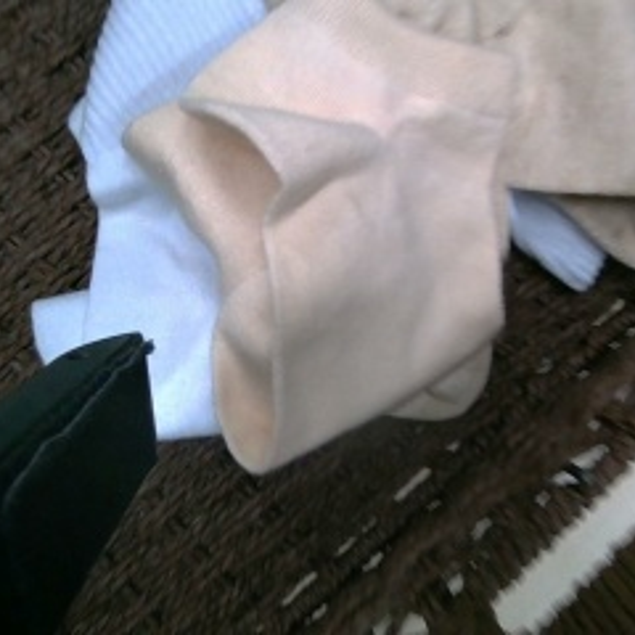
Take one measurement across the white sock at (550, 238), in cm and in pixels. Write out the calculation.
Real size ≈ 1.8 cm
Edges: (533, 256), (570, 219)
Size in the image = √((570 - 533)² + (256 - 219)²) = 52 px
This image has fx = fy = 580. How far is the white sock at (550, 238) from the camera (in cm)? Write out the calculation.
Depth = focal length × real size / size in the image = 580 × 1.8 / 52 = 20.1 cm
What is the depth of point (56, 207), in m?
0.185
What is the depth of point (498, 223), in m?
0.182
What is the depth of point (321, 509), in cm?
19.8
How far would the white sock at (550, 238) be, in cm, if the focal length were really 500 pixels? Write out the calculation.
Depth = focal length × real size / size in the image = 500 × 1.8 / 52 = 17.3 cm
